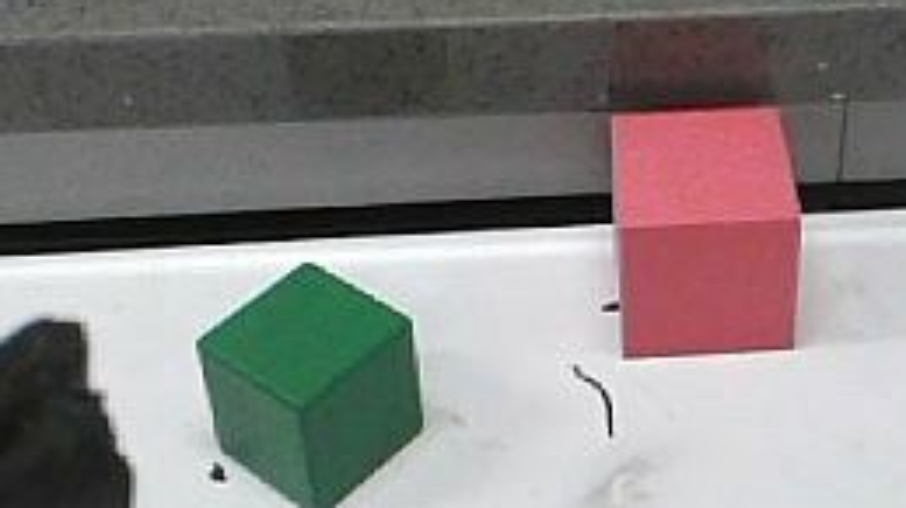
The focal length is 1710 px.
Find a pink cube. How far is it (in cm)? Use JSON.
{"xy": [701, 180], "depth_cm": 56.5}
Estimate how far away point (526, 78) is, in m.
0.599
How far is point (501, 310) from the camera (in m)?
0.605
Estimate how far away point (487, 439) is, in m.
0.554
